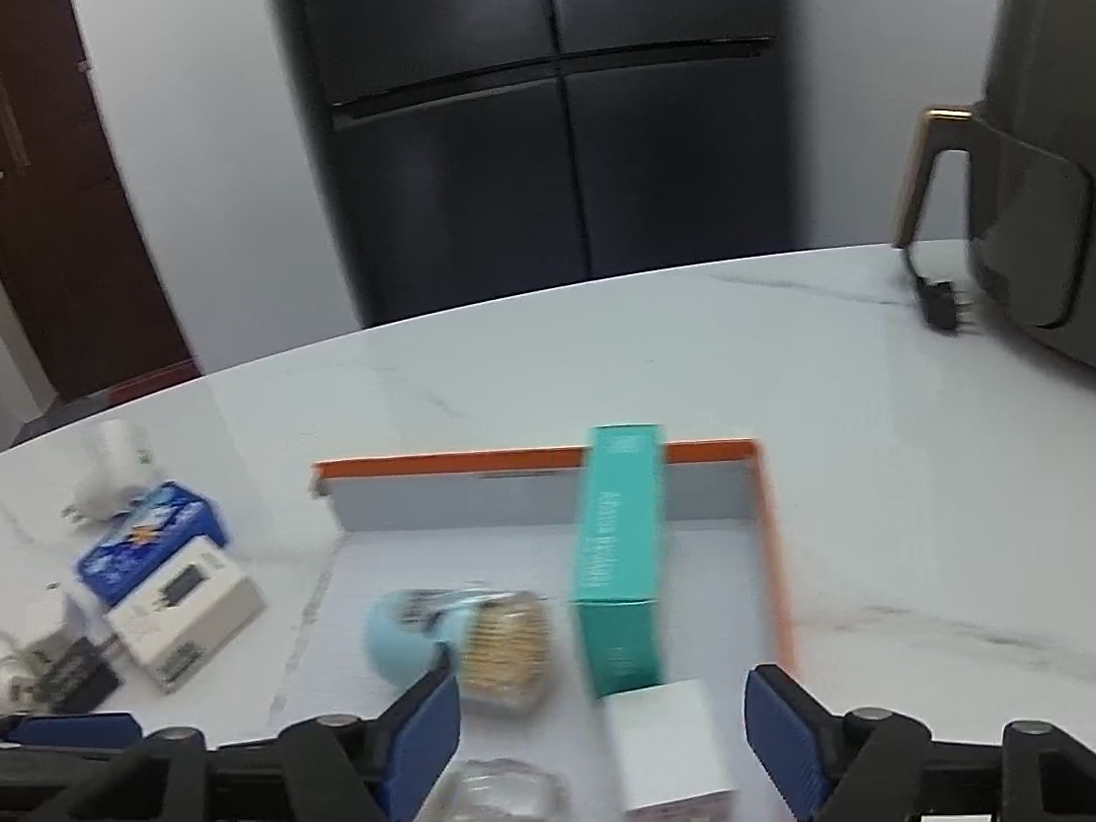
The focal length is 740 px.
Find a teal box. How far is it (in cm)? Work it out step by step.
Pixel: (624, 468)
Edges: (617, 692), (619, 426)
Apparent size = √((619 - 617)² + (692 - 426)²) = 266 px
Actual size ≈ 11.2 cm
Distance = focal length × actual size / apparent size = 740 × 11.2 / 266 = 31.2 cm
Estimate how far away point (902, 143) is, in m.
0.972
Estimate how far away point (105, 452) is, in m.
0.421
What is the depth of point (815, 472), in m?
0.396
